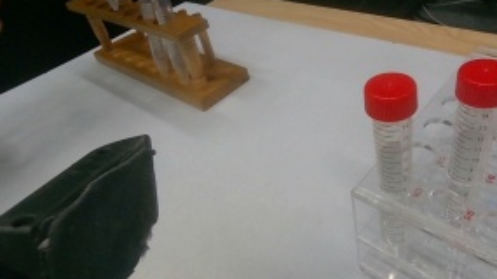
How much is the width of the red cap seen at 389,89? Something like 0.8 inches.
